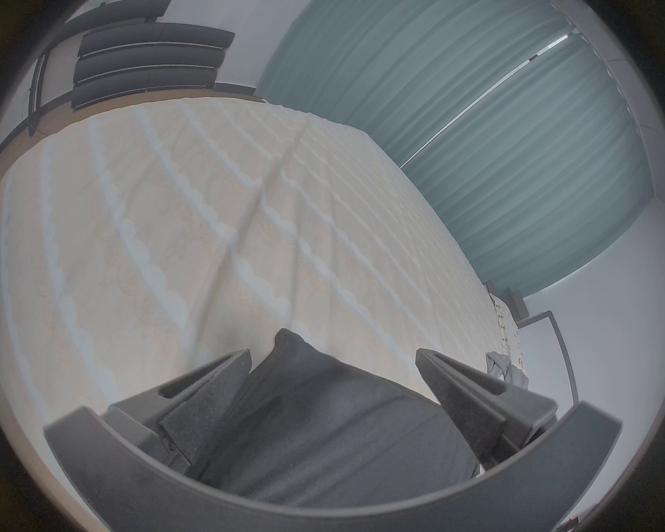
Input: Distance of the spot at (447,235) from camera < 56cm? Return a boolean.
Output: False
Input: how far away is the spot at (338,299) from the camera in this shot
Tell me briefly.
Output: 20.9cm from the camera.
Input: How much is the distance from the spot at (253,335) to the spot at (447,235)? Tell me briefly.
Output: My estimate is 103.0cm.
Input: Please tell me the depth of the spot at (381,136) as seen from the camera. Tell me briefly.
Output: 115.4cm.
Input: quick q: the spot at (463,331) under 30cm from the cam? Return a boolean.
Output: False
